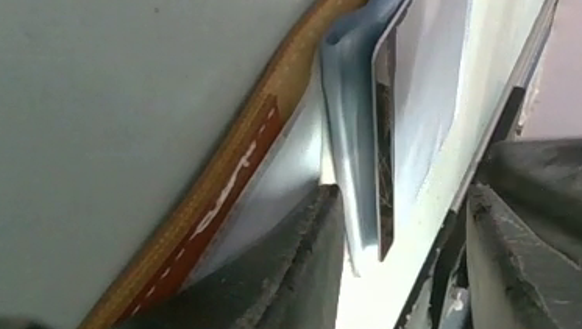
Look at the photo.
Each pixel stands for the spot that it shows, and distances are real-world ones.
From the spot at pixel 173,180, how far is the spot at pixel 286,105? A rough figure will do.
Around 1 inch.
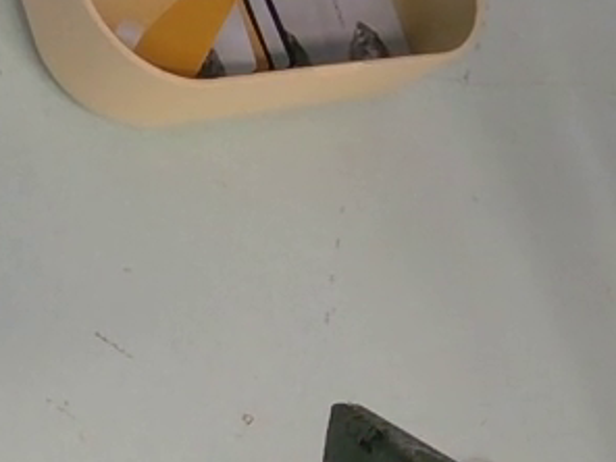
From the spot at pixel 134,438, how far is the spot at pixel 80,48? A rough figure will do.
Around 5 inches.
